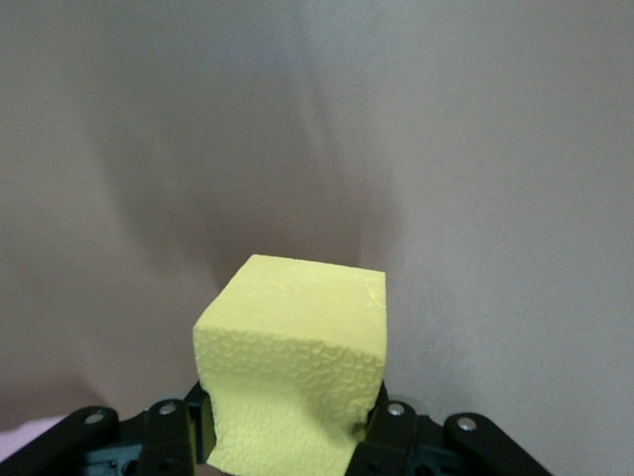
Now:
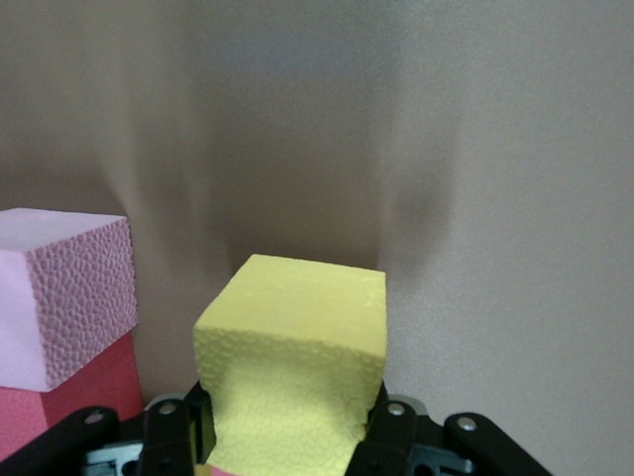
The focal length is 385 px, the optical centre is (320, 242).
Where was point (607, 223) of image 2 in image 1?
[477, 313]
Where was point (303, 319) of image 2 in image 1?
moved
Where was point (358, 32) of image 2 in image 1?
[234, 231]
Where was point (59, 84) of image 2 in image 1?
[33, 324]
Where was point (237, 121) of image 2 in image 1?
[169, 315]
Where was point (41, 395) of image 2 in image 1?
out of view
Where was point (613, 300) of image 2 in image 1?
[509, 369]
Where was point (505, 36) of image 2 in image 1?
[341, 205]
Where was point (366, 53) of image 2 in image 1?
[245, 244]
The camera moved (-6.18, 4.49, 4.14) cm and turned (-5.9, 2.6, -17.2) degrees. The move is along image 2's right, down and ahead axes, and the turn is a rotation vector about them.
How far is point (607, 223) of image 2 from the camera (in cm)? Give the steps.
Match in image 1: (477, 313)
Lens distortion: small
With the camera's turn undone = (477, 313) rotated by (5.9, -2.6, 17.2) degrees = (433, 311)
Shift in x = 433 − 607 = -174 px
Pixels from centre = 433 − 320 = 113 px
Depth = (focal length × move right − pixels from centre × move ahead) ÷ shift = (385 × (-6.18) − 113 × 4.14) ÷ (-174) = (-2379.3 − 467.82) ÷ (-174) = -2847.12 ÷ (-174) = 16.4 cm
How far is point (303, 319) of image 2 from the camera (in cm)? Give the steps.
Match in image 1: it moved, so can't triangulate
Estimated depth ≈ 11.7 cm
